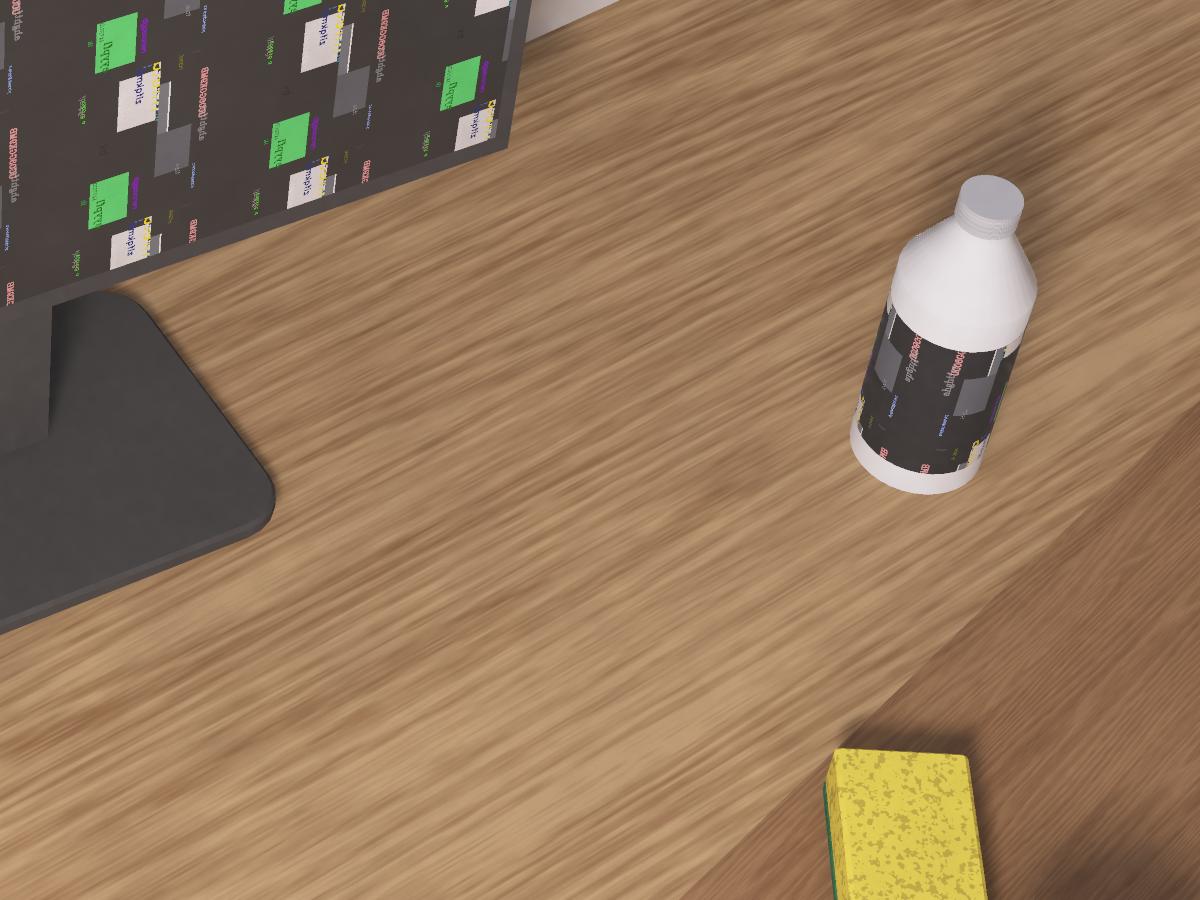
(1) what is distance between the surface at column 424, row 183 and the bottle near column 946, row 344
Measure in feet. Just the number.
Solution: 1.1
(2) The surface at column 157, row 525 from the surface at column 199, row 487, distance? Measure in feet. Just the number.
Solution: 0.1
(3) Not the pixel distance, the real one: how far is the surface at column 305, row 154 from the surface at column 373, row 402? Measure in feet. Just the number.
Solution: 0.5
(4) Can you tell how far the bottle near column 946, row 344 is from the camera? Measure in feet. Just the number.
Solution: 5.2
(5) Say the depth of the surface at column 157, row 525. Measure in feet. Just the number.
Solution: 5.2
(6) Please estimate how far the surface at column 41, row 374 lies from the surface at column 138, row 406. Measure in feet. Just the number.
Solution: 0.2
